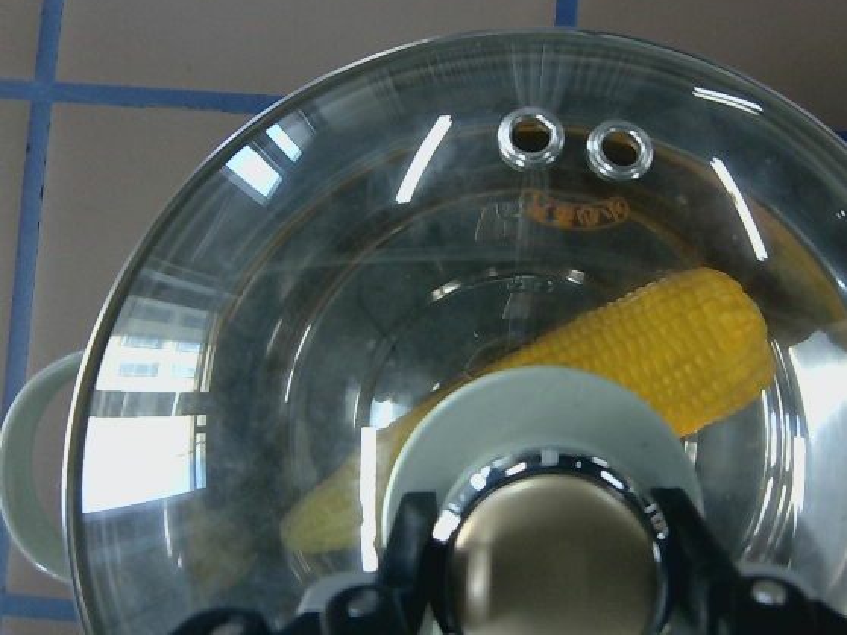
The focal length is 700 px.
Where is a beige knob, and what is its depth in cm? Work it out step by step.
Position in the image: (551, 555)
Opposite edges: (453, 554), (653, 554)
Size in the image = 653 − 453 = 200 px
Physical size ≈ 3.6 cm
Distance from the camera = focal length × physical size / size in the image = 700 × 3.6 / 200 = 12.6 cm
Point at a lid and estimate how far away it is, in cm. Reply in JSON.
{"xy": [339, 319], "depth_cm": 21.6}
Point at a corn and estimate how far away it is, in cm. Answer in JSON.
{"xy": [683, 339], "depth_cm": 22.5}
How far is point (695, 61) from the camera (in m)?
0.19
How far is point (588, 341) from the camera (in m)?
0.23
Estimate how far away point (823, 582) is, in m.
0.20
